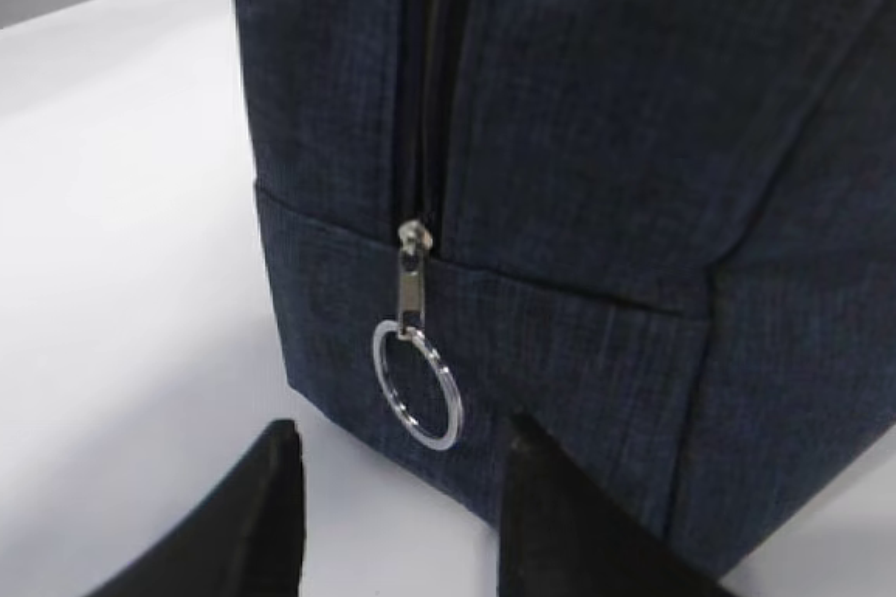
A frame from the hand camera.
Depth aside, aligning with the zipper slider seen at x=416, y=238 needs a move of 0.005 metres right and 0.025 metres up.
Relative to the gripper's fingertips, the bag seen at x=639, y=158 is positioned 0.036 metres right, 0.047 metres up and 0.011 metres forward.
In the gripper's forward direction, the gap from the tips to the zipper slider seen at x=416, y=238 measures 0.039 metres.
